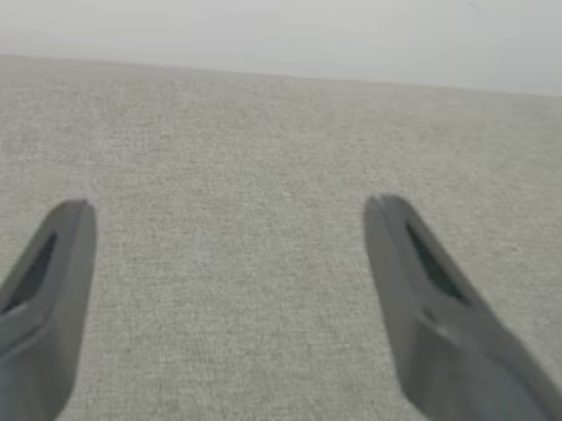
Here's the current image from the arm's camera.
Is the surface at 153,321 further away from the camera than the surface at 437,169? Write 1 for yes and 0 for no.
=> 0
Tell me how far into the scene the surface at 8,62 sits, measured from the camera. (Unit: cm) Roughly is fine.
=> 43 centimetres
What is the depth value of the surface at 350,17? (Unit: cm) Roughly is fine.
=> 68 centimetres
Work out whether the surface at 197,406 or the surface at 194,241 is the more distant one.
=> the surface at 194,241
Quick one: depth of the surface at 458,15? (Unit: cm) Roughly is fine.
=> 71 centimetres
